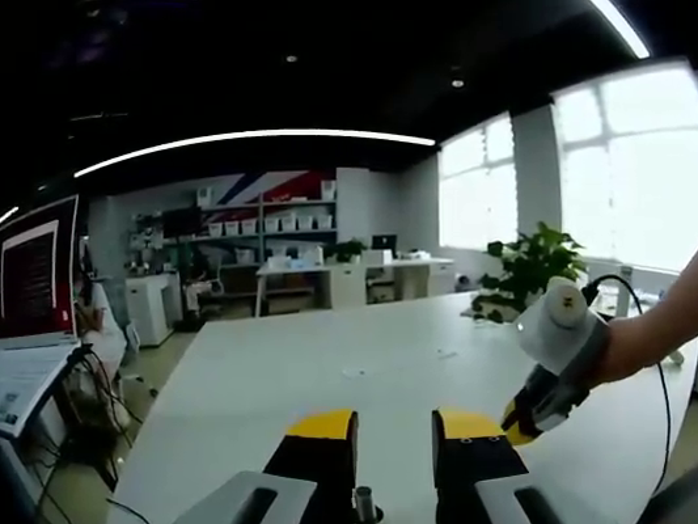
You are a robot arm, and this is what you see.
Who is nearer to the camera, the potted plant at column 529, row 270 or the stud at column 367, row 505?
stud
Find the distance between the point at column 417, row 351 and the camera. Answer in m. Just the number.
0.69
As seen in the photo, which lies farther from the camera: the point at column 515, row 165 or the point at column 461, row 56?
point at column 515, row 165
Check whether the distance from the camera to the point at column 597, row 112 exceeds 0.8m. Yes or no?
Yes.
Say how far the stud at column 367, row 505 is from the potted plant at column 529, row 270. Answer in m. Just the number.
0.90
